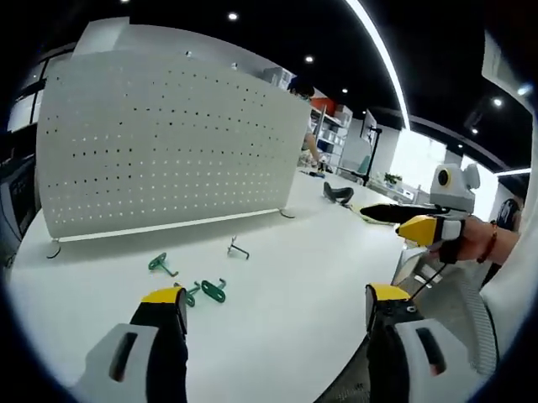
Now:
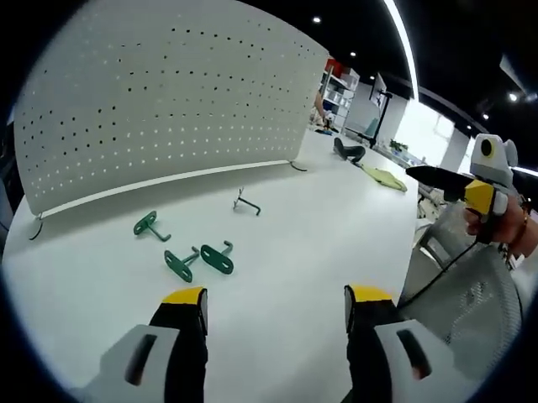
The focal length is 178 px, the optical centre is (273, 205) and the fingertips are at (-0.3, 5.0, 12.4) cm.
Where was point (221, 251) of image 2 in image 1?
[217, 285]
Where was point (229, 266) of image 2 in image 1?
[223, 296]
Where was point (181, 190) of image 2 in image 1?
[184, 236]
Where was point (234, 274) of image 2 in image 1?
[227, 304]
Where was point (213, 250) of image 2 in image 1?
[210, 284]
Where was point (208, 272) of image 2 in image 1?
[206, 300]
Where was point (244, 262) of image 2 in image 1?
[236, 297]
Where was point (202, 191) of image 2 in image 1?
[202, 238]
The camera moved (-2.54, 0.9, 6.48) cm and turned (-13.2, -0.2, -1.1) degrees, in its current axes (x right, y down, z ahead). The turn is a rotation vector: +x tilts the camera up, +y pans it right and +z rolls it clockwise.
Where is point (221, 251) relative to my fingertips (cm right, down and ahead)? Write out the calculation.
In image 1: (217, 285)
Lens distortion: too large to triangulate
Depth ≈ 21.2 cm
Right of the camera ≈ -6.5 cm
Down from the camera ≈ 5.7 cm
Offset = (right, down, depth) - fingertips = (-6.5, 5.7, 21.2) - (-0.3, 5.0, 12.4) = (-6.2, 0.7, 8.8) cm
Is that point where the fingertips would close? no
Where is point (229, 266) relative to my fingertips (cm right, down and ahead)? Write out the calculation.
In image 1: (223, 296)
Lens distortion: too large to triangulate
Depth ≈ 18.2 cm
Right of the camera ≈ -4.7 cm
Down from the camera ≈ 6.6 cm
Offset = (right, down, depth) - fingertips = (-4.7, 6.6, 18.2) - (-0.3, 5.0, 12.4) = (-4.4, 1.6, 5.8) cm
Is that point where the fingertips would close? no
